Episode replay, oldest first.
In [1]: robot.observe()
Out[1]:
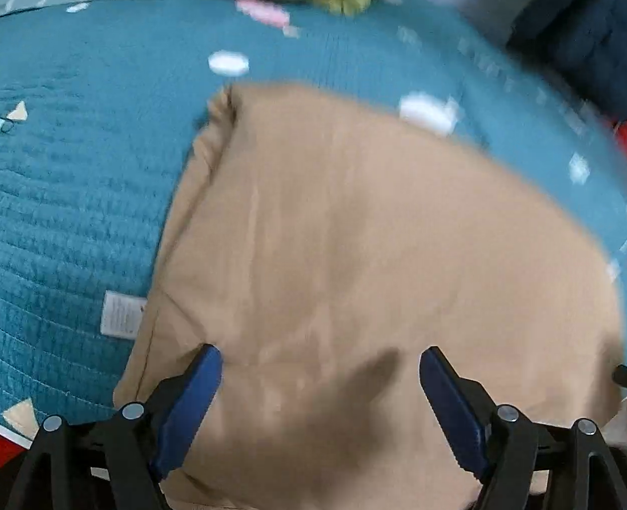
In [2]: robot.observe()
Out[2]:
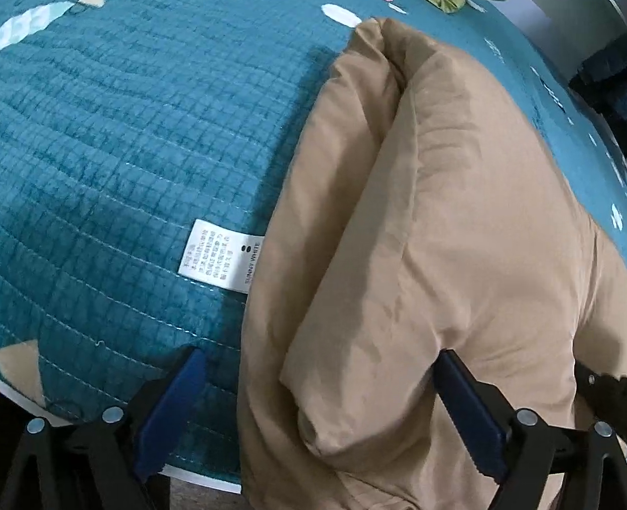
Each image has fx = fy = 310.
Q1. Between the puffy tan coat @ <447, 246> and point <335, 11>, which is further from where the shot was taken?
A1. point <335, 11>

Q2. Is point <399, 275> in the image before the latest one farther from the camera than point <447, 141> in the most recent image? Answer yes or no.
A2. yes

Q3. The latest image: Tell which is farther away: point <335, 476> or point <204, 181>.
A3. point <204, 181>

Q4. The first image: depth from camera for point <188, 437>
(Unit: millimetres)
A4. 74 mm

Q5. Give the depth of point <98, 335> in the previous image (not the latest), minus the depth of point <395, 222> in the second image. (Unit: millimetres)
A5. 34 mm

